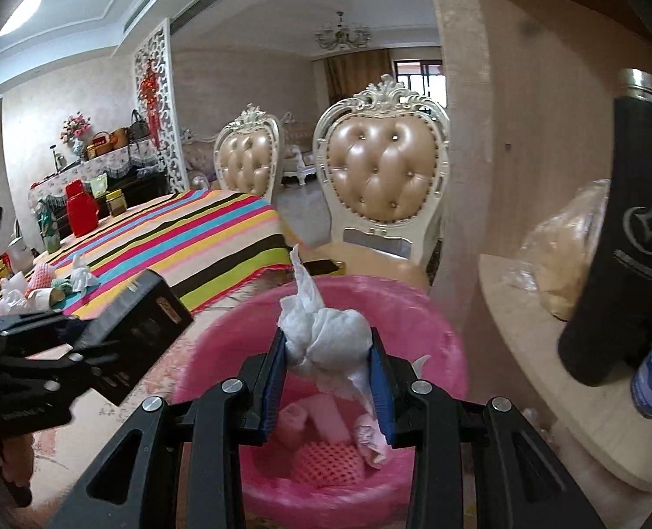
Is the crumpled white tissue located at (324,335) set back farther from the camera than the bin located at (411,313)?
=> No.
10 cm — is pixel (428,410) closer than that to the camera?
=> Yes.
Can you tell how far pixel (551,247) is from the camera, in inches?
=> 7.2 in.
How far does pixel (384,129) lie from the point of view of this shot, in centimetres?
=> 80.9 cm.
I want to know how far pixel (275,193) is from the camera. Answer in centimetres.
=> 132.9 cm.
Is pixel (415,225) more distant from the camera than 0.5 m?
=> Yes.
